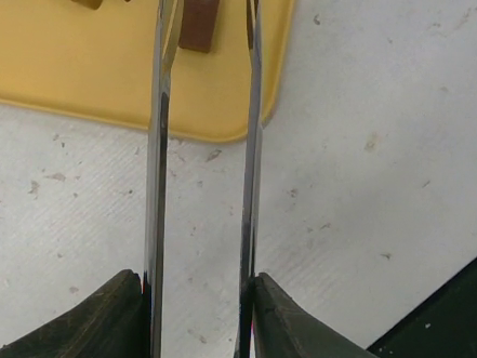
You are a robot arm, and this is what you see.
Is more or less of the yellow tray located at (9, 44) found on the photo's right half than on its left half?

less

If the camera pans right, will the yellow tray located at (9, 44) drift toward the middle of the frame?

no

